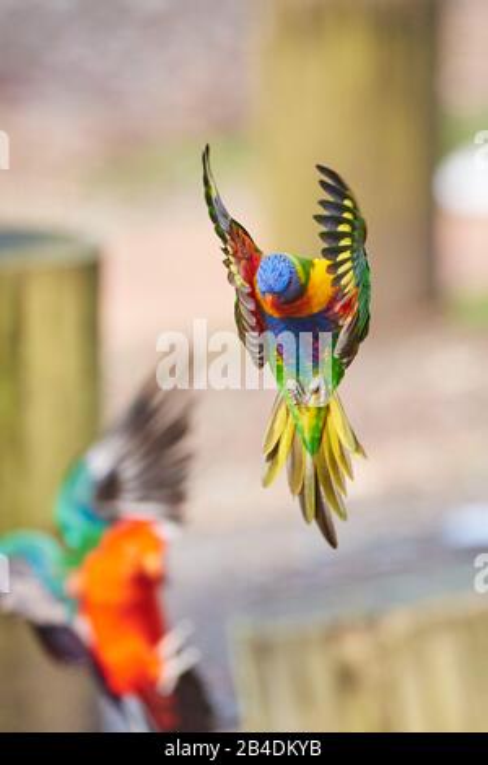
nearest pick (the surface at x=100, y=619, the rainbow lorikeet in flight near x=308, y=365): the rainbow lorikeet in flight near x=308, y=365
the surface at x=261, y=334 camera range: 1.72m
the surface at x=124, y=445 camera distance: 2.42m
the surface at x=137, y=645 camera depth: 2.45m
